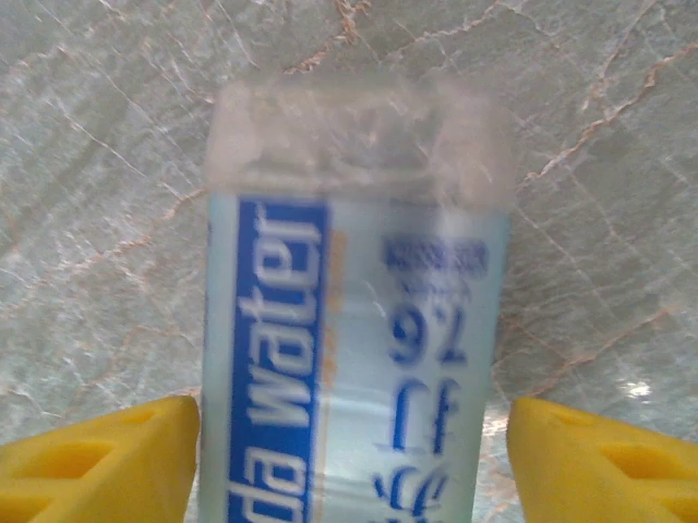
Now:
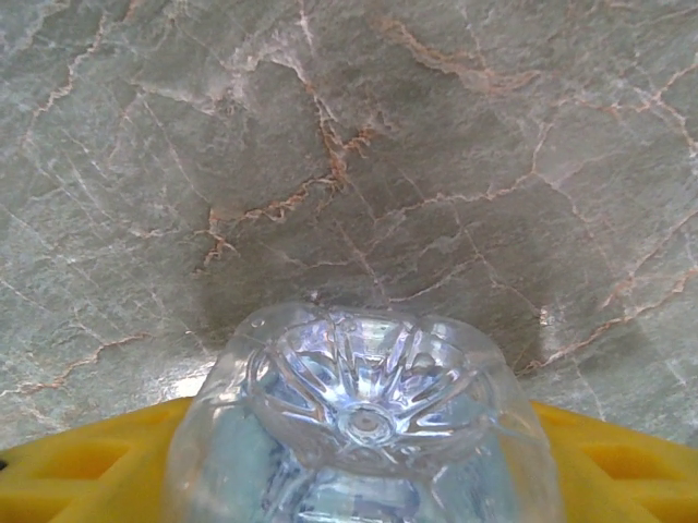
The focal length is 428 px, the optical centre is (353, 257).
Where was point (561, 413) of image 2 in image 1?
on the gripper
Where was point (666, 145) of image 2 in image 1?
out of view
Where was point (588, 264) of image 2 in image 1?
[559, 72]
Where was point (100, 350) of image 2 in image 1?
[176, 205]
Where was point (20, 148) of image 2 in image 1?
[140, 50]
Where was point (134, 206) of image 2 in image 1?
[208, 80]
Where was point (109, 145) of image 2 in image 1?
[195, 37]
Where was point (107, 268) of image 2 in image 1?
[187, 132]
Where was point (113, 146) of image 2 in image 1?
[198, 37]
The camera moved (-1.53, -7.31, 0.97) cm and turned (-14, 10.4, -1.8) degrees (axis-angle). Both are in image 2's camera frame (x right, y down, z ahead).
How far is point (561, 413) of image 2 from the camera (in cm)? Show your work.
Match in image 1: it moves with the camera, so can't triangulate
Depth by eye: about 8.2 cm
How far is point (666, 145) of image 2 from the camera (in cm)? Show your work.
Match in image 1: out of view, so can't triangulate
Depth by eye: about 8.2 cm
